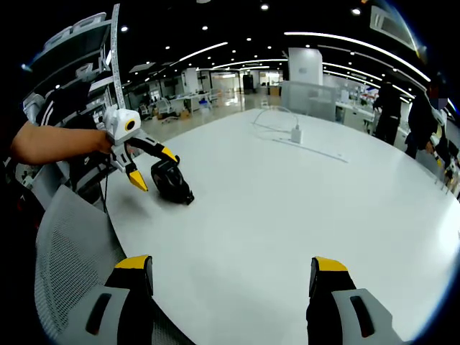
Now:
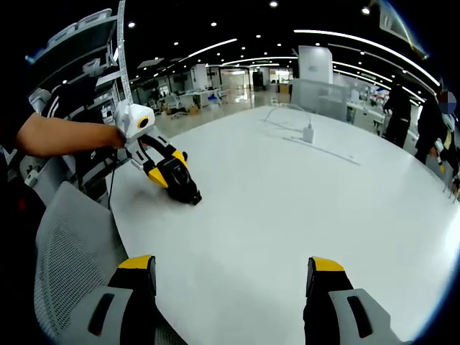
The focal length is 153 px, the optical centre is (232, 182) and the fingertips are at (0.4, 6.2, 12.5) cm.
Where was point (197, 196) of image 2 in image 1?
[190, 196]
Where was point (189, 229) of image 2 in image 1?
[183, 229]
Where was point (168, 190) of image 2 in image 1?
[161, 192]
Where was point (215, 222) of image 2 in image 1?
[208, 221]
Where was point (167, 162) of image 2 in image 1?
[161, 165]
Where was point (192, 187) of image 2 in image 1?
[185, 188]
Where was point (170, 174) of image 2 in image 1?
[164, 176]
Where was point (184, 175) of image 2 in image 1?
[177, 176]
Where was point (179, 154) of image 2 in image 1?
[172, 157]
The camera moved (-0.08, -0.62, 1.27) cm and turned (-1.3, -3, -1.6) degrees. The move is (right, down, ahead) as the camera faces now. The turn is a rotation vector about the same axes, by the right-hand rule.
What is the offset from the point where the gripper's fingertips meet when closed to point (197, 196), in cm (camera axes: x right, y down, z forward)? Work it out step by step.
Same point in image 1: (190, 196)
Lens distortion: small
Corrected for the turn = (190, 196) rotated by (1.3, 3, 1.6) degrees = (198, 191)
Disparity in y = 191 − 196 = -5 px, too small to triangulate
Depth by eye ≈ 29.3 cm
Right of the camera = (x − centre x) × depth ÷ focal length = (197 − 232) × 29.3 ÷ 153 = -6.7 cm
Down from the camera = (y − centre y) × depth ÷ focal length = (196 − 182) × 29.3 ÷ 153 = 2.7 cm
From the fingertips = (right, down, depth) − fingertips = (-6.7, 2.7, 29.3) − (0.4, 6.2, 12.5) = (-7.1, -3.5, 16.8) cm
If I closed now, would that point be between the fingertips? no
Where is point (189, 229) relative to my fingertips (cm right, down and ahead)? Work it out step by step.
Same point in image 1: (183, 229)
Lens distortion: small
Corrected for the turn = (183, 229) rotated by (1.3, 3, 1.6) degrees = (191, 223)
Disparity in y = 223 − 229 = -6 px, too small to triangulate
Depth by eye ≈ 24.8 cm
Right of the camera ≈ -7.4 cm
Down from the camera ≈ 8.1 cm
From the fingertips = (right, down, depth) − fingertips = (-7.4, 8.1, 24.8) − (0.4, 6.2, 12.5) = (-7.8, 1.9, 12.3) cm
If I closed now, would that point be between the fingertips? no
